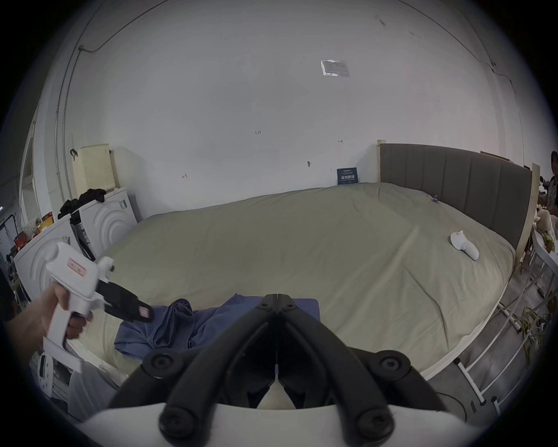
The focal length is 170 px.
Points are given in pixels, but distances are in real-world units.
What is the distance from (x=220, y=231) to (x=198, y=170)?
0.744 metres

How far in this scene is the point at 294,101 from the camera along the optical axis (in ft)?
3.222

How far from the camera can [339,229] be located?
0.554 metres

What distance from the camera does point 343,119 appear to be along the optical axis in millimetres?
1037

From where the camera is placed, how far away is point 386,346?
0.185 m

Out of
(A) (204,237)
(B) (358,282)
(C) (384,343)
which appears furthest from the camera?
(A) (204,237)

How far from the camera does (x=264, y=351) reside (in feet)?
0.235

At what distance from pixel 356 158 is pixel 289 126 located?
57.4cm

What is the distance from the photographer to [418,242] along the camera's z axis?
0.398 metres

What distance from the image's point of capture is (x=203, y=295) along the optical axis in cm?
35.0

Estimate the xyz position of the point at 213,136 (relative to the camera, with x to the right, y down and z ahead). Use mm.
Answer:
(-485, -645, 1055)

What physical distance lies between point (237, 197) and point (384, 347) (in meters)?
1.240

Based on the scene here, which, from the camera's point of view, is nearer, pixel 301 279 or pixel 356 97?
pixel 301 279

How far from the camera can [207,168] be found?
1.146 meters

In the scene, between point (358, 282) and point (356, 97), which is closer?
point (358, 282)

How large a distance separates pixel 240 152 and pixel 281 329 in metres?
1.220

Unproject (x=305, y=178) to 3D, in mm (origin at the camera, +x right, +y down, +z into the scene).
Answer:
(195, -345, 1211)

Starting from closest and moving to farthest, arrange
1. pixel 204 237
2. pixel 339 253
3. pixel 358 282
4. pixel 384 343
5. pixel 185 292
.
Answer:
pixel 384 343 → pixel 358 282 → pixel 185 292 → pixel 339 253 → pixel 204 237

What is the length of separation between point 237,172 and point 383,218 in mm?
1011

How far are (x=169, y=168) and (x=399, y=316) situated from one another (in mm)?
1572

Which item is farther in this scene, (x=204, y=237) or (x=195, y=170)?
(x=195, y=170)

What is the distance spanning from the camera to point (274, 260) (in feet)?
1.476

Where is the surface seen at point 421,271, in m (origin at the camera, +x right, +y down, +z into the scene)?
(0.357, 0.118, 0.304)
